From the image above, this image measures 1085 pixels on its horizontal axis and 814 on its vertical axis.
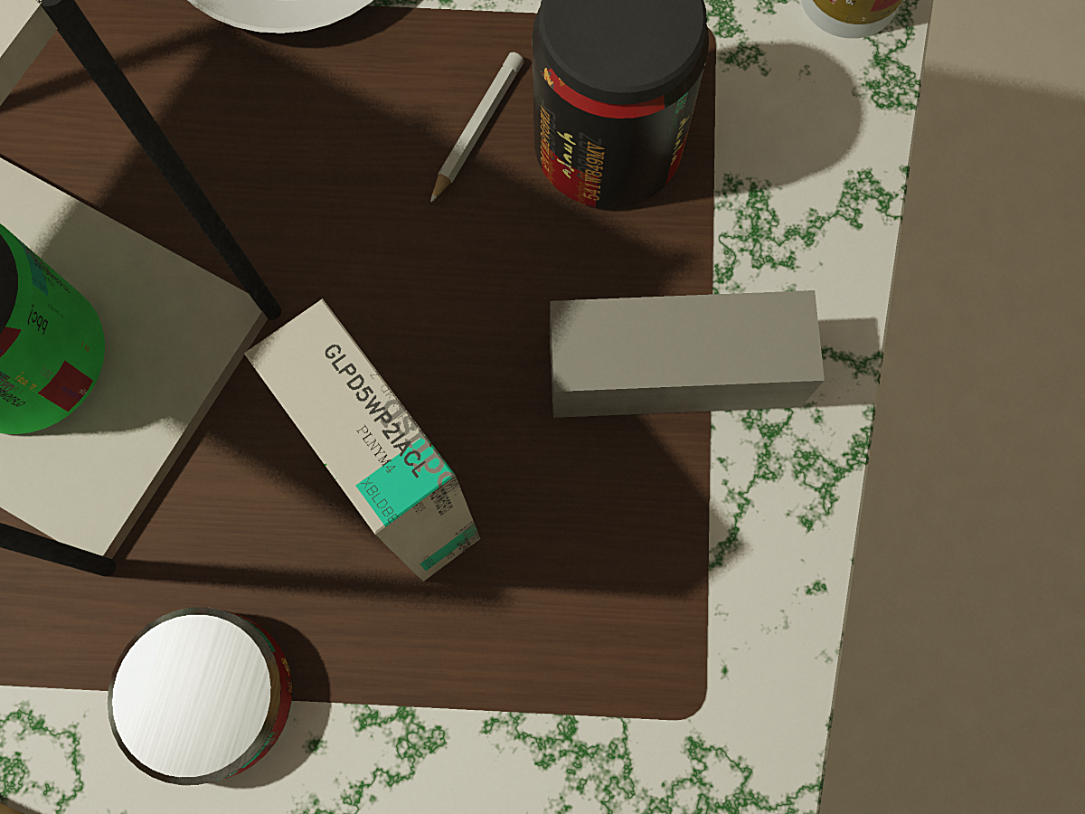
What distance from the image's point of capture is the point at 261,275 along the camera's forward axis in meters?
0.653

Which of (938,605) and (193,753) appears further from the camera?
(938,605)

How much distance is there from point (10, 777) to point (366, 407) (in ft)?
1.018

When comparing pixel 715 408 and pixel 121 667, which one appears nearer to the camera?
pixel 121 667

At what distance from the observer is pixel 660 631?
23.77 inches

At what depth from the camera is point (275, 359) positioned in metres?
0.452

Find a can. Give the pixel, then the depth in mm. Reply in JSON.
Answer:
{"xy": [199, 695], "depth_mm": 562}

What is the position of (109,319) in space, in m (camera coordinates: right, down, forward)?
(-0.237, -0.048, 0.632)

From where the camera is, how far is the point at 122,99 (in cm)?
41.0

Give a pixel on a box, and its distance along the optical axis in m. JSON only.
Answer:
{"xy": [366, 440], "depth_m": 0.444}

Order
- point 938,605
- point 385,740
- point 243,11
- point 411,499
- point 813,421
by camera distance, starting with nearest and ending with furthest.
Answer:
point 411,499
point 385,740
point 813,421
point 243,11
point 938,605

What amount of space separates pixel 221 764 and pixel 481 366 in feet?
0.801

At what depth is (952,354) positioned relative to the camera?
1.459 metres

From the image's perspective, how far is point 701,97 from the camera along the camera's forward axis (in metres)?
0.680

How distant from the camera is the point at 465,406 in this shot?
63.4 centimetres

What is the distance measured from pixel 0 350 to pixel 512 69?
0.323 metres

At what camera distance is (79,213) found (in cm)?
64.8

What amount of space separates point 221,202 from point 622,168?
234mm

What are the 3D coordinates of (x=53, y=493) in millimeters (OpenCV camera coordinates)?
(-258, 46, 609)
